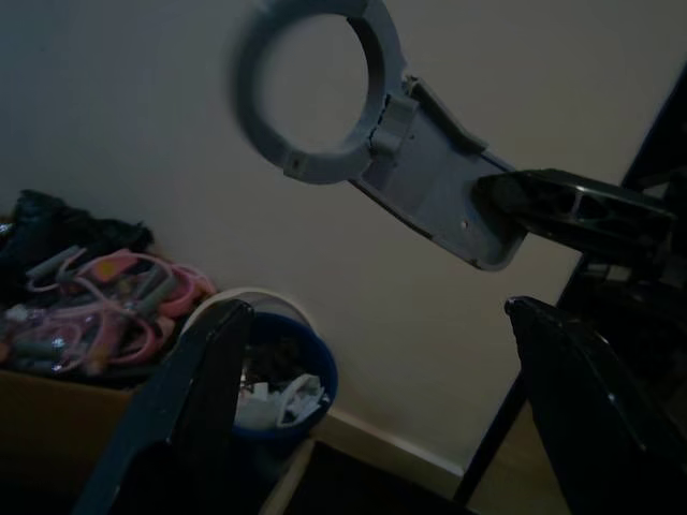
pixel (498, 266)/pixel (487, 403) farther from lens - pixel (487, 403)
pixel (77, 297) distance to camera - 33.1 inches
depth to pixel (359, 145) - 7.5 inches
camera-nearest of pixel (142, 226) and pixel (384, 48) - pixel (384, 48)
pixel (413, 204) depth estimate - 8.4 inches
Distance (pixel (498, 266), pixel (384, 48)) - 4.8 inches
